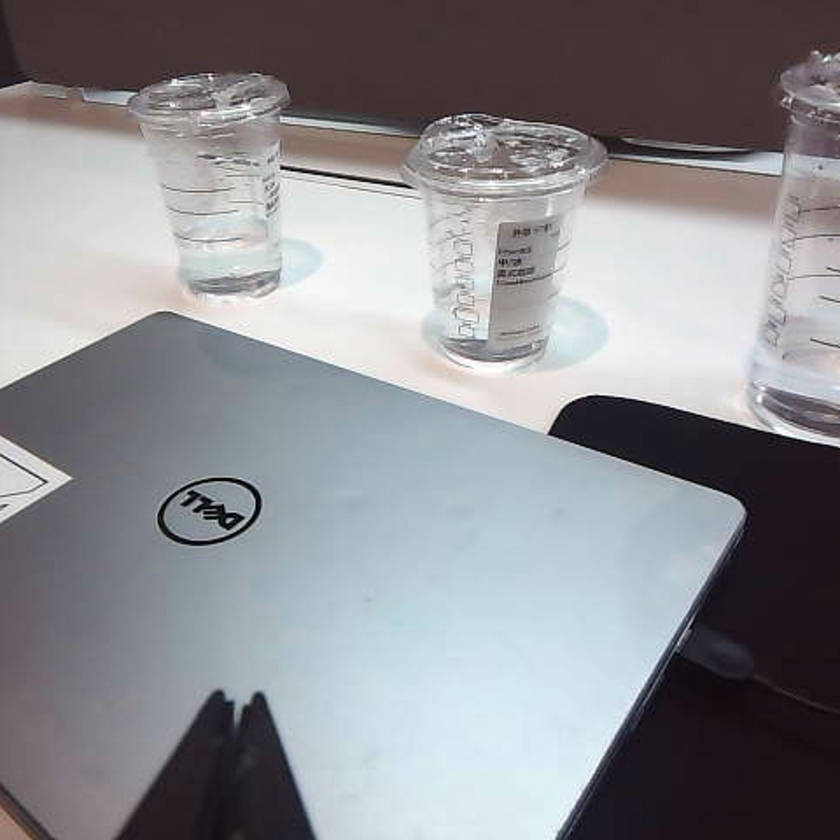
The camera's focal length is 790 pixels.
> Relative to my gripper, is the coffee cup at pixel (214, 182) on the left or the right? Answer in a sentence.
To grasp the coffee cup at pixel (214, 182), the jaws have to slide left.
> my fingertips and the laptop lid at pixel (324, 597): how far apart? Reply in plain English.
Distance from the fingertips to the laptop lid at pixel (324, 597): 168 millimetres.
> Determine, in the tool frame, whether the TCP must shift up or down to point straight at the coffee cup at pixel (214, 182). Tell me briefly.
It's down.
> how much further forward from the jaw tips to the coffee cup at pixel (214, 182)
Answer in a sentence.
The fingertips would come level with the coffee cup at pixel (214, 182) after a forward move of 403 millimetres.
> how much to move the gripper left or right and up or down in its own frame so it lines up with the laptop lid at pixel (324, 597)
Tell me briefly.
The gripper should go 9 millimetres right and 106 millimetres down.
